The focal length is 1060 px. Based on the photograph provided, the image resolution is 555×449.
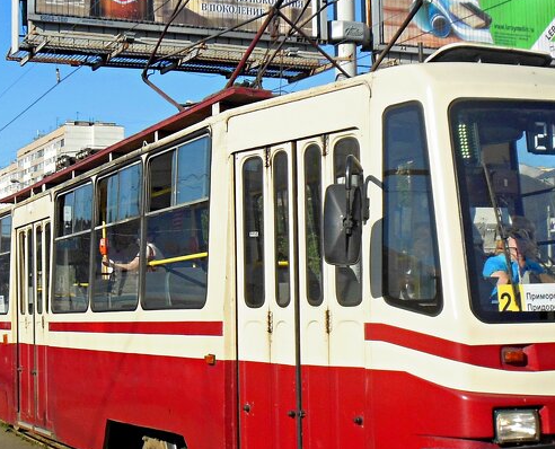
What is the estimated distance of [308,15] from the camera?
1098 inches

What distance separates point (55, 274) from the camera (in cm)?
1188

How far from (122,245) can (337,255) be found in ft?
13.2

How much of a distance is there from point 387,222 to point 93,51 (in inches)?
758

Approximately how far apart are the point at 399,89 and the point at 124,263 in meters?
4.14

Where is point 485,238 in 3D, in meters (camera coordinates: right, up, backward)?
(1.17, -0.08, -5.90)

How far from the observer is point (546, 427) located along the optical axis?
5.64 m

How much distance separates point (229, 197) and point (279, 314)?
1015 mm

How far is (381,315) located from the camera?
613 cm

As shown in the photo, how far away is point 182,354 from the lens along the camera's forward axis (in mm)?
8159

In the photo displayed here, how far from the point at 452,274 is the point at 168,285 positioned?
132 inches

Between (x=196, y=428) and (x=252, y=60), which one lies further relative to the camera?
(x=252, y=60)

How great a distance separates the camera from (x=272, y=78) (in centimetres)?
2820

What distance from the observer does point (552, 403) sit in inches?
223

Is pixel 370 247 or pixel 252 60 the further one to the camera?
pixel 252 60

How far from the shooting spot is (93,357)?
10421 millimetres

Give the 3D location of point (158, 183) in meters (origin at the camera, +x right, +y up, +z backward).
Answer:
(-0.99, 0.35, -8.93)

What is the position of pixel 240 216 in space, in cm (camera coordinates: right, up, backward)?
(-26, 6, -746)

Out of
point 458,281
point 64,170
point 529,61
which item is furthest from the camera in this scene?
point 64,170

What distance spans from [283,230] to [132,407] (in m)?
3.05

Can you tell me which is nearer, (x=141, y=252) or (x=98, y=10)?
(x=141, y=252)

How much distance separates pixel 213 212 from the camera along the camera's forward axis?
771cm

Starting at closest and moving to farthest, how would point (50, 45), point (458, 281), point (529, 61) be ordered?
point (458, 281), point (529, 61), point (50, 45)
